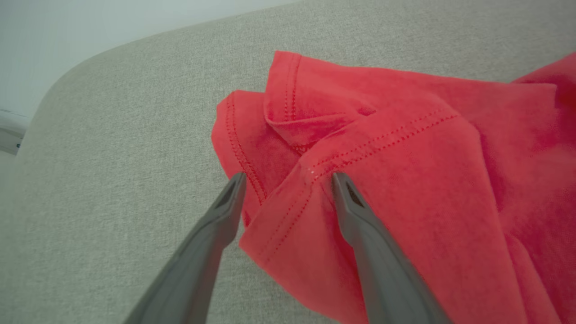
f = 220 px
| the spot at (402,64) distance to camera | 0.163 meters |
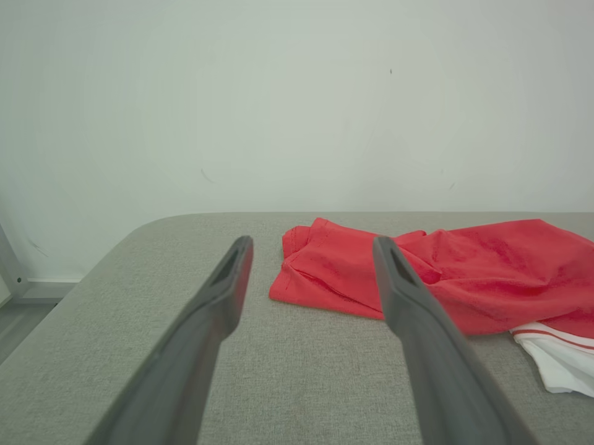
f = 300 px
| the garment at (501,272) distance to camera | 0.307 meters |
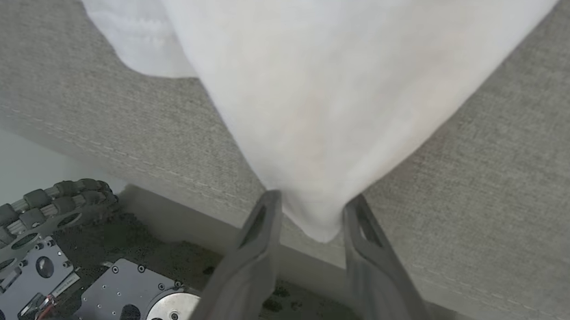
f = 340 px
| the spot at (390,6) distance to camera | 0.079 meters |
